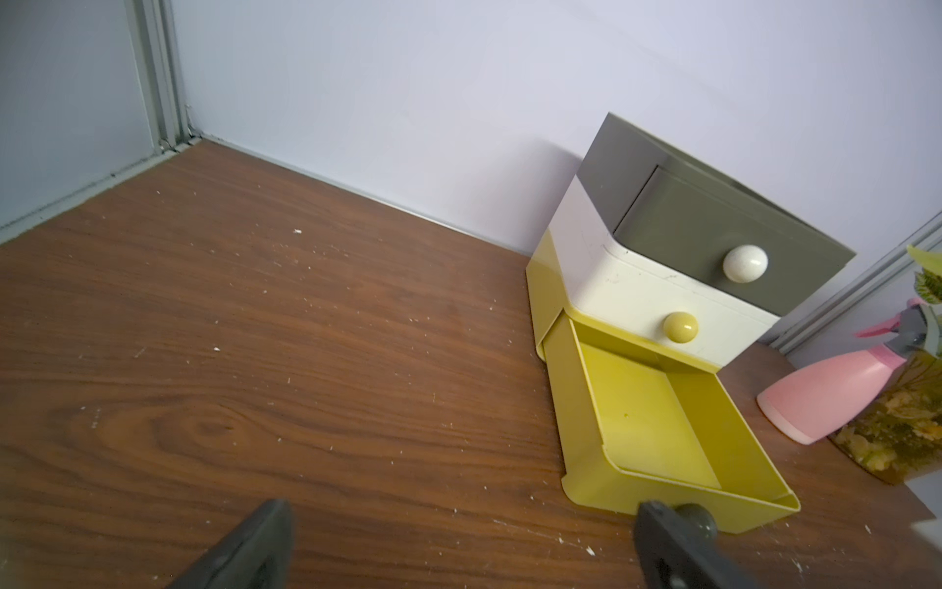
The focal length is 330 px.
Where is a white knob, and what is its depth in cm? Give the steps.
Position in the image: (747, 260)
Opposite edges: (745, 245), (745, 282)
Apparent size = 282 - 245 = 37 px
Real size ≈ 2.9 cm
Depth = focal length * real size / apparent size = 330 * 2.9 / 37 = 25.9 cm
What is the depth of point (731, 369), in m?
0.56
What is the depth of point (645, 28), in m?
0.41
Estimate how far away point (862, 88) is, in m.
0.45
